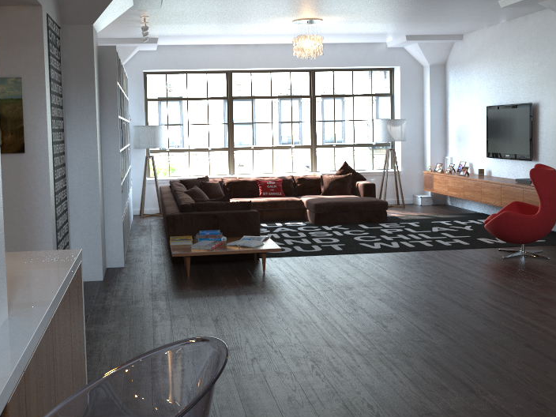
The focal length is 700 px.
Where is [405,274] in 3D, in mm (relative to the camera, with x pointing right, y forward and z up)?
(1259, 7079, -650)

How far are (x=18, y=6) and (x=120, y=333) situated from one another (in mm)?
2676

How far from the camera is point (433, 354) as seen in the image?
4.65 metres

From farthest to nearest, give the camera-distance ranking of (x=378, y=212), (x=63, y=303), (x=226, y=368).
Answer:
(x=378, y=212), (x=226, y=368), (x=63, y=303)

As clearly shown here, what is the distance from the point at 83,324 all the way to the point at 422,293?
346 cm

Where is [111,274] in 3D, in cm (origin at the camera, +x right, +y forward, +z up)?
(-174, 727, -69)

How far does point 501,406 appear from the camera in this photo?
3799 mm

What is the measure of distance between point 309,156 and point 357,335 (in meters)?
8.39

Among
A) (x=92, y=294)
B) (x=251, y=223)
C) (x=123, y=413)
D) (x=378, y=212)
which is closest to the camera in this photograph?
(x=123, y=413)

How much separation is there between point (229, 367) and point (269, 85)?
361 inches

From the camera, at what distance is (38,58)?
5.43m

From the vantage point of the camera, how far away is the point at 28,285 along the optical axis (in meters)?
2.87

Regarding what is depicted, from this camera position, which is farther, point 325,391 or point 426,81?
point 426,81

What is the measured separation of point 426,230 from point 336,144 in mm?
3794

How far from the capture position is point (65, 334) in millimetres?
2940

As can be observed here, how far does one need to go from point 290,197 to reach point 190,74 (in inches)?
124

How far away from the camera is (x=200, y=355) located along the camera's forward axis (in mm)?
1634

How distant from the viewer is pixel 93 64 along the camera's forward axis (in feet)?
22.1

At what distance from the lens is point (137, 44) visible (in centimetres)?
1123

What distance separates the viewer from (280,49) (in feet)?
41.2

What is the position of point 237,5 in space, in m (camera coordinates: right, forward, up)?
(-0.49, 8.43, 2.48)

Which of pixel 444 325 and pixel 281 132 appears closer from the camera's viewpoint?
pixel 444 325

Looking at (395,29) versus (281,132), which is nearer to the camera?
(395,29)
